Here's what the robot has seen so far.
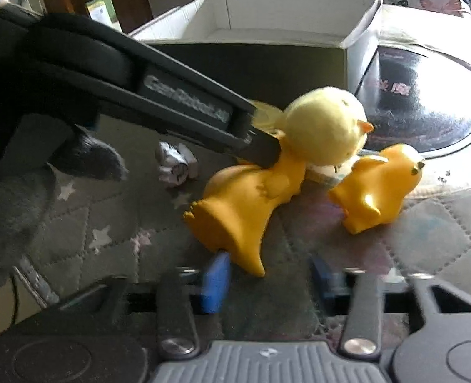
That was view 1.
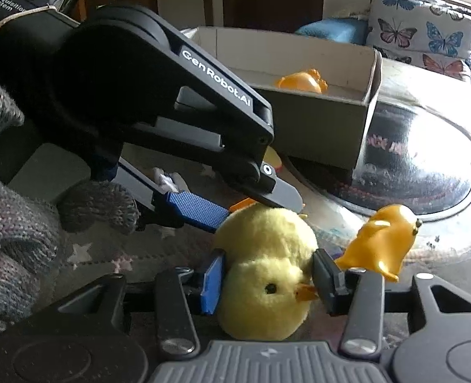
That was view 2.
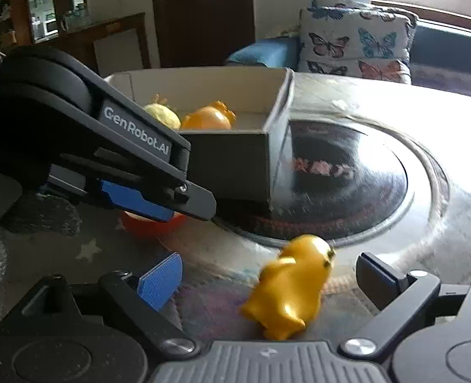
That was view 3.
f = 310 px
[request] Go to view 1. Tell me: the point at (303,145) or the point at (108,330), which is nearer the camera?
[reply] point at (108,330)
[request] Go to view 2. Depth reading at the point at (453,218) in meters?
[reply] 0.218
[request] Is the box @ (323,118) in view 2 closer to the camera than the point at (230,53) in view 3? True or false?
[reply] True
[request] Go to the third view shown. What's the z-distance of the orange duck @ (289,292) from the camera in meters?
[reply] 0.162
